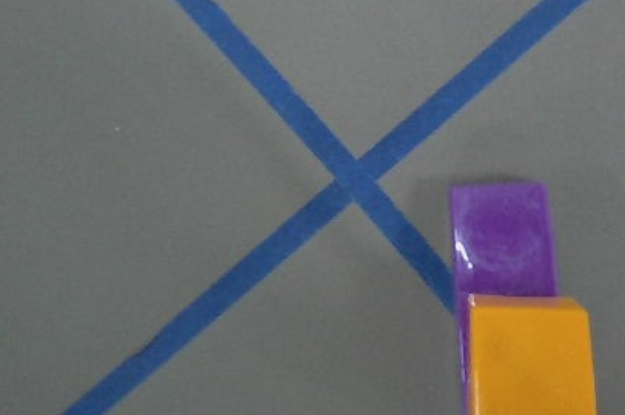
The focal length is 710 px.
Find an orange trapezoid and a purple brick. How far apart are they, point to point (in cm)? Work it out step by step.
Orange trapezoid: pixel (531, 388), depth ≈ 17.1 cm
Purple brick: pixel (501, 235), depth ≈ 21.5 cm
Difference in the image plane ≈ 3.2 cm
Depth difference = 21.5 − 17.1 = 4.4 cm
Straight-line distance = √(difference in the image plane² + depth difference²) = √(3.2² + 4.4²) = 5.4 cm
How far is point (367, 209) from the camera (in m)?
0.245
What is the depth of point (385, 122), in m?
0.244
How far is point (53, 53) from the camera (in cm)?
24.9
